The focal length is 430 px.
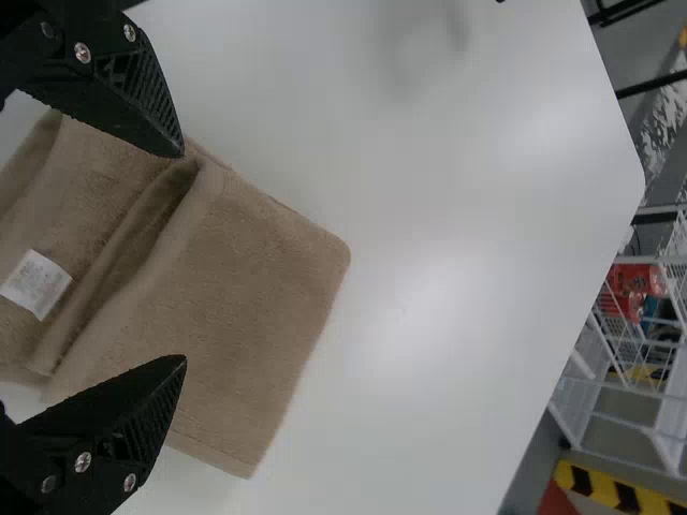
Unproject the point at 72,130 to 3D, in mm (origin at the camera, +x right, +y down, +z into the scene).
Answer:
(-161, -73, 245)

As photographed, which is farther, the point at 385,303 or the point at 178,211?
the point at 385,303

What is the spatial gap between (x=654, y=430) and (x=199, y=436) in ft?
6.104

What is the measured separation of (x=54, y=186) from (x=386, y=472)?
35.7 centimetres

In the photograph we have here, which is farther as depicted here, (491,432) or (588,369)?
(588,369)

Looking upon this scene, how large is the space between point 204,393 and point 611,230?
0.680 m

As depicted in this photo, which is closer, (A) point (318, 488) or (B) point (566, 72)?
(A) point (318, 488)

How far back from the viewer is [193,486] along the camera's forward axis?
29.8 cm

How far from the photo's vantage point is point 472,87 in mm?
499

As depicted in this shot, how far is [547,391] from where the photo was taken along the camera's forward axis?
1.824 ft

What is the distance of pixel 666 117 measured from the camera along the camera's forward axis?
122.81 inches

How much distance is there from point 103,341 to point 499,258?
1.396 ft

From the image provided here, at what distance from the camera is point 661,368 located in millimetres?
2010

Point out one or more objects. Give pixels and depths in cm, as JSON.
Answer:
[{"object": "white label", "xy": [38, 283], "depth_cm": 23.7}, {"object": "towel", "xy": [253, 311], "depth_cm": 28.4}]

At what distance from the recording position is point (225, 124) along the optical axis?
12.78 inches

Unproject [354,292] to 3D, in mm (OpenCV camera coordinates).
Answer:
(6, 34, 389)

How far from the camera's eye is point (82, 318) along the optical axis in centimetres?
24.8

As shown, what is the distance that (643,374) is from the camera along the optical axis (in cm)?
203.1
